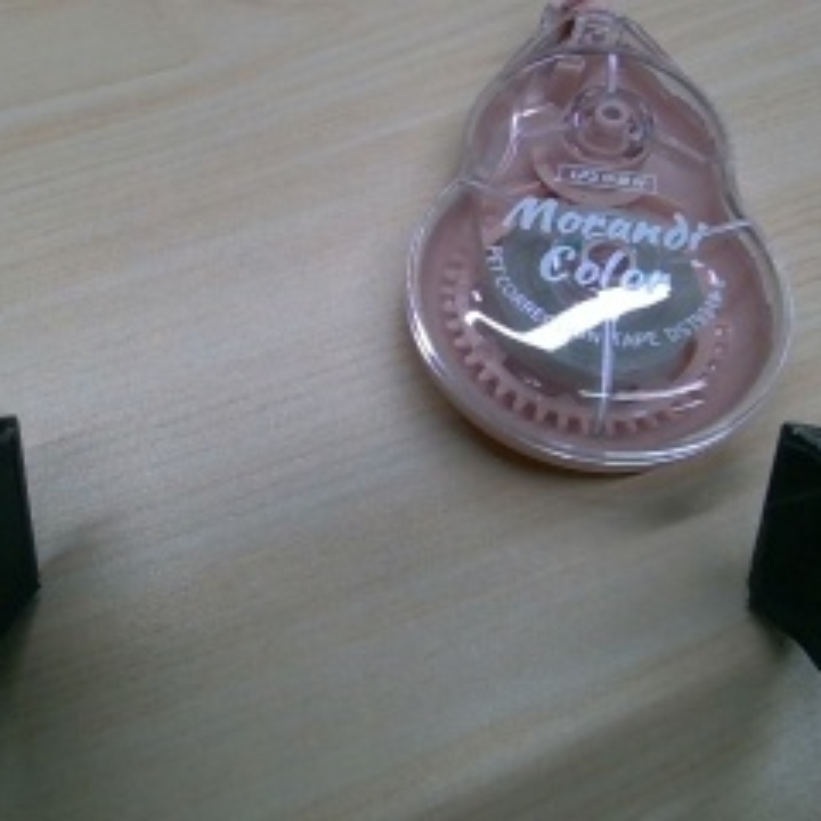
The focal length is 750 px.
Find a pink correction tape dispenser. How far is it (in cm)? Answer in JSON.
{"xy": [600, 299], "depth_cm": 9.9}
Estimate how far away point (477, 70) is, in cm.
13.9
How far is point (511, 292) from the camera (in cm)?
10.1
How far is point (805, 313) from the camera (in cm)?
11.5
